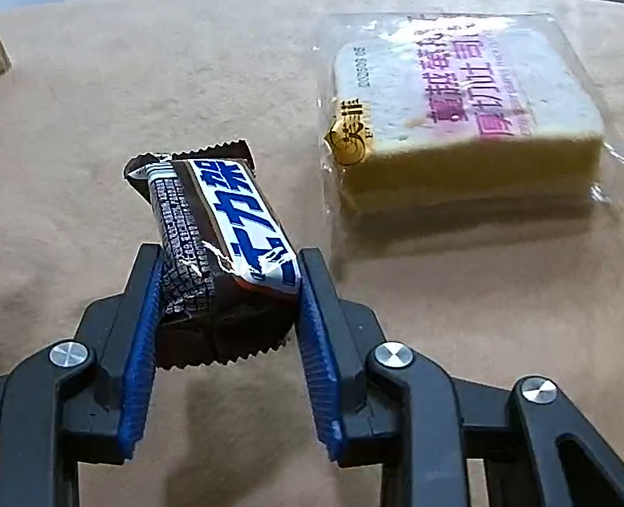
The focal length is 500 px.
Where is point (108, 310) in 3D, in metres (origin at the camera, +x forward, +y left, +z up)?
(0.092, 0.039, -0.012)

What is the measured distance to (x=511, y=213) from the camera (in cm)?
17.6

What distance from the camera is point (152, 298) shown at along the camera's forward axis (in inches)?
3.79

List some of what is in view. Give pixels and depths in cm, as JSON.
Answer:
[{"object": "chocolate bar", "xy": [222, 239], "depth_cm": 11.6}, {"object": "bread pack", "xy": [462, 119], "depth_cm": 16.2}]

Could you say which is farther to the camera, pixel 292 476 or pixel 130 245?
pixel 130 245

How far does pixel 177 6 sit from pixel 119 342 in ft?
1.06

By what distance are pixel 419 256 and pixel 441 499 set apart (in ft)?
0.39

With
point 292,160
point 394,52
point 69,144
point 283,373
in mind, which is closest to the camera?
point 283,373

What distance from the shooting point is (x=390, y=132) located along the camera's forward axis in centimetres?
16.1

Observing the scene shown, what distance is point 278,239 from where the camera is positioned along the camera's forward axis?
12.1 centimetres

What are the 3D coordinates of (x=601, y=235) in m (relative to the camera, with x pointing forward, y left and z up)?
(0.163, -0.109, 0.000)

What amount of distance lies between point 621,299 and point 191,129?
20.3 cm

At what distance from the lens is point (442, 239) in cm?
17.4

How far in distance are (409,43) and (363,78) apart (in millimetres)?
28

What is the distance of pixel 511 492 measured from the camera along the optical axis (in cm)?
6.9

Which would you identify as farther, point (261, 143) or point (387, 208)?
point (261, 143)

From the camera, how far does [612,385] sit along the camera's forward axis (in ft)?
0.43

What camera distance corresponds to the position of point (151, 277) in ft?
0.34
